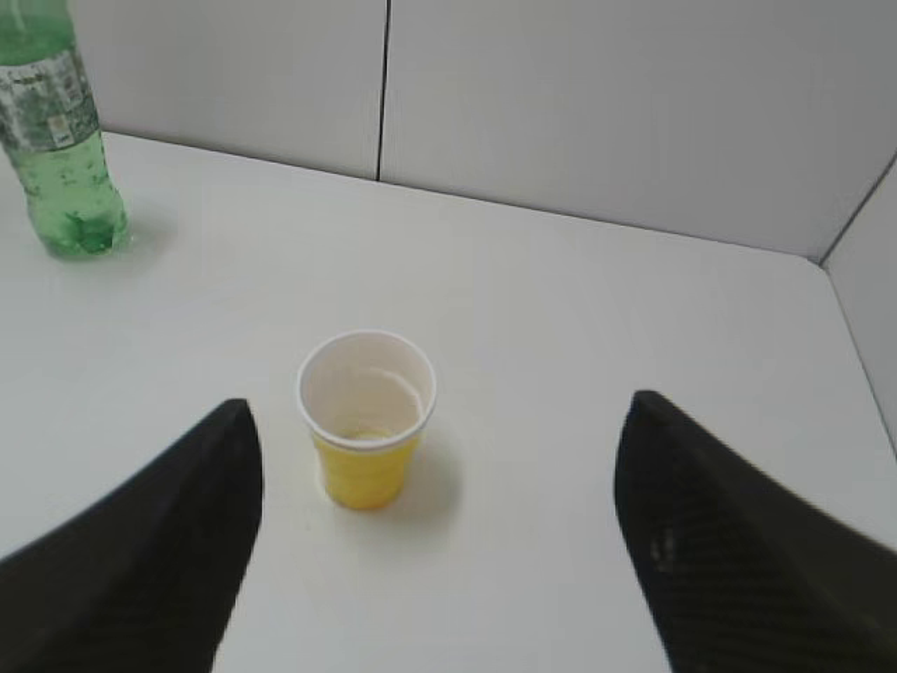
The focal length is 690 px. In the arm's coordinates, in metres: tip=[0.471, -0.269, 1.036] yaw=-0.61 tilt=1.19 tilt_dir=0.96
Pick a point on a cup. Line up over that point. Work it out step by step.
Cup: at (366, 386)
Spot straight below the gripper: below the image
Error right in the image: about -0.037 m
Error up in the image: about 0.165 m
Image right, in the arm's axes = (cos(yaw), sin(yaw)) = (cos(-0.61), sin(-0.61)) = (0.820, -0.573)
Image up, in the arm's axes = (-sin(yaw), cos(yaw)) = (0.573, 0.820)
Move = error right * image right + error up * image up = -0.037 * (0.820, -0.573) + 0.165 * (0.573, 0.820) = (0.064, 0.157) m
Target = tip + move = (0.471, -0.269) + (0.064, 0.157) = (0.535, -0.112) m
Distance to move = sqrt(0.064^2 + 0.157^2) = 0.170 m
Already lined up (within 0.02 m)? 0.170 >= 0.02, so no
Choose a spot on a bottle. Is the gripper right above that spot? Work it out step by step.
Bottle: at (51, 139)
Spot straight below the gripper: below the image
Error right in the image: about -0.224 m
Error up in the image: about 0.296 m
Image right, in the arm's axes = (cos(yaw), sin(yaw)) = (cos(-0.61), sin(-0.61)) = (0.820, -0.573)
Image up, in the arm's axes = (-sin(yaw), cos(yaw)) = (0.573, 0.820)
Move = error right * image right + error up * image up = -0.224 * (0.820, -0.573) + 0.296 * (0.573, 0.820) = (-0.014, 0.371) m
Target = tip + move = (0.471, -0.269) + (-0.014, 0.371) = (0.457, 0.102) m
Distance to move = sqrt((-0.014)^2 + 0.371^2) = 0.371 m
Lined up (within 0.02 m)? 0.371 >= 0.02, so no
